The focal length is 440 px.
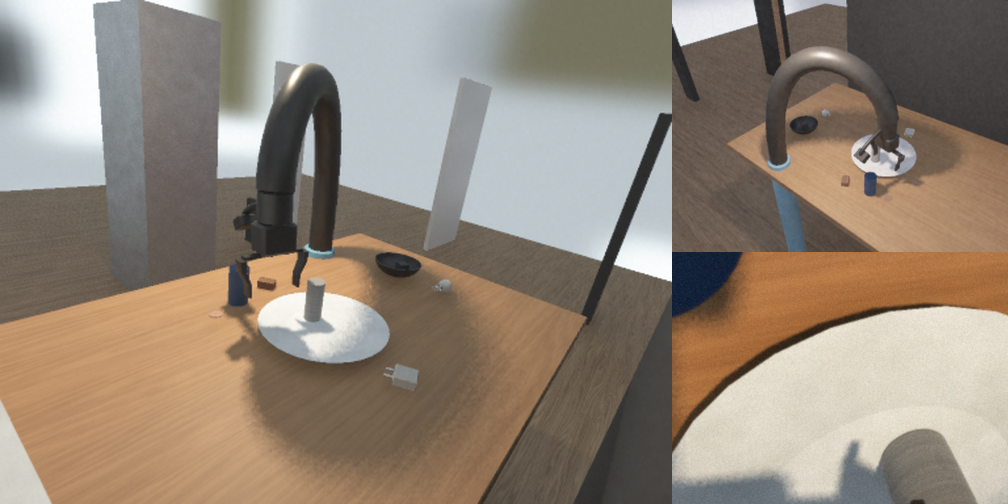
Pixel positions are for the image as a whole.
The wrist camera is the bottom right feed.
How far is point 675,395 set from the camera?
18.1 centimetres

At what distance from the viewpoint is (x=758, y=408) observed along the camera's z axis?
176 mm

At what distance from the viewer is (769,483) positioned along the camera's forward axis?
0.21m

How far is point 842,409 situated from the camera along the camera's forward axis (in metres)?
0.19

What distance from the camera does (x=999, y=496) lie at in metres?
0.25

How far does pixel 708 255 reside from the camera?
0.07 m

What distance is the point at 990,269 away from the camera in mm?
176

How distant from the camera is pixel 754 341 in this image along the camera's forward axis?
0.17 meters

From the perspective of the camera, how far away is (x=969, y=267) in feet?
0.57
